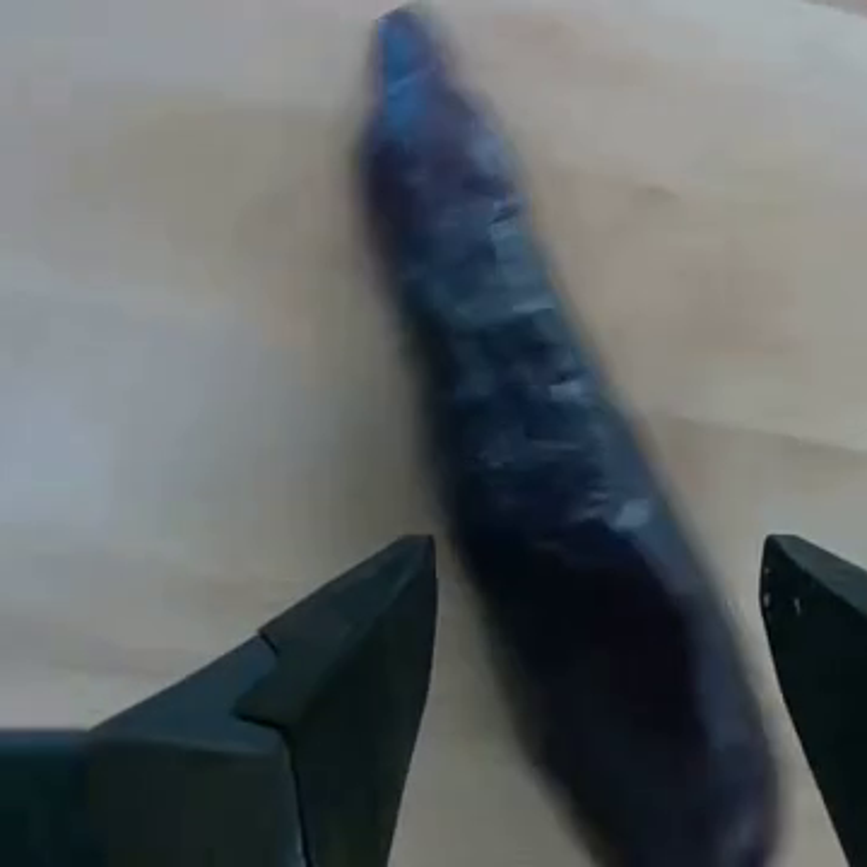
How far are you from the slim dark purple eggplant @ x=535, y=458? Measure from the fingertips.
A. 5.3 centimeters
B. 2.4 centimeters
B. 2.4 centimeters
